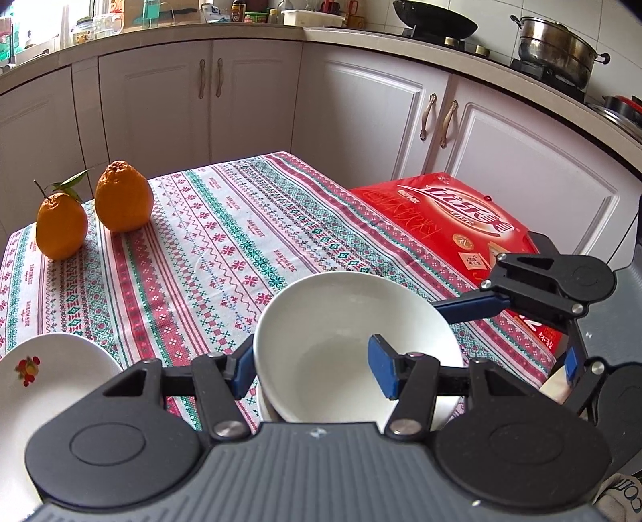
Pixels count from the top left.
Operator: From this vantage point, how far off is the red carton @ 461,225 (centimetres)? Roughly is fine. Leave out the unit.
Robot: 48
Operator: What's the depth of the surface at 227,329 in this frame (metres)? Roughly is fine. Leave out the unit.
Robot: 0.26
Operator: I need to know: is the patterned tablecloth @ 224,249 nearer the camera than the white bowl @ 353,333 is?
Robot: No.
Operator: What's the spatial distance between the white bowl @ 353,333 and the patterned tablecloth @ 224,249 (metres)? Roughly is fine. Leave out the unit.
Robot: 0.21
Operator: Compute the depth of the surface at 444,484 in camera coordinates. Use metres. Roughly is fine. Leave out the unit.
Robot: 0.04
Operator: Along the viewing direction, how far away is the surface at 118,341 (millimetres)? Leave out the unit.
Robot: 224
